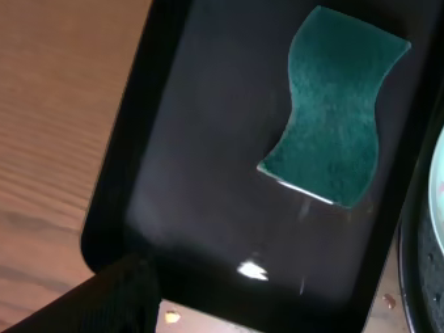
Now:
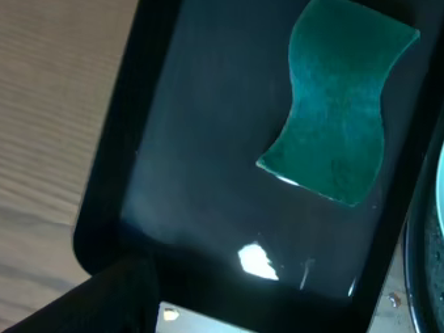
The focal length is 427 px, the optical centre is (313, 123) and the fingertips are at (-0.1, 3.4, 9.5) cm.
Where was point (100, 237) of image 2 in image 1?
[106, 240]
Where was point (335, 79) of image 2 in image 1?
[333, 87]
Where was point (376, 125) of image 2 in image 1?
[371, 130]
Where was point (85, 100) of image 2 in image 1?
[94, 109]
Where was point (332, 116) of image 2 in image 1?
[330, 122]
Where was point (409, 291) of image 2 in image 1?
[403, 292]
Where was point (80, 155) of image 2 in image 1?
[88, 161]
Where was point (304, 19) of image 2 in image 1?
[303, 31]
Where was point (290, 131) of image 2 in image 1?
[289, 137]
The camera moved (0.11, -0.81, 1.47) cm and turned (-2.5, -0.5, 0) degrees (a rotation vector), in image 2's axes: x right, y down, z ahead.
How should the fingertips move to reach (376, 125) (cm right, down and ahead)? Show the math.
In image 1: (371, 130)
Lens distortion: small, but there's too little parallax to triangulate reliably
Estimated depth ≈ 25.7 cm
Right of the camera = (x - centre x) * depth / focal length = (376 - 313) * 25.7 / 427 = 3.8 cm
Down from the camera = (y - centre y) * depth / focal length = (125 - 123) * 25.7 / 427 = 0.1 cm
From the fingertips = (right, down, depth) - fingertips = (3.8, 0.1, 25.7) - (-0.1, 3.4, 9.5) = (3.9, -3.3, 16.2) cm
Would the fingertips close on that exact spot? no
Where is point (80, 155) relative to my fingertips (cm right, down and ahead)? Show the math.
In image 1: (88, 161)
Lens distortion: small
With the camera's turn undone = (88, 161) rotated by (2.5, 0.5, 0) degrees = (93, 142)
Parallax in x = 93 - 80 = 13 px
Pixels from centre = 93 - 313 = -220 px
Depth = (focal length * move right - pixels from centre * move ahead) / parallax = (427 * 0.11 - (-220) * 1.47) / 13 = (46.97 - (-323.4)) / 13 = 370.37 / 13 = 28.5 cm
Right of the camera ≈ -15.7 cm
Down from the camera ≈ 2.1 cm
From the fingertips = (right, down, depth) - fingertips = (-15.7, 2.1, 28.5) - (-0.1, 3.4, 9.5) = (-15.6, -1.3, 19.0) cm
Would the fingertips close on that exact spot? no
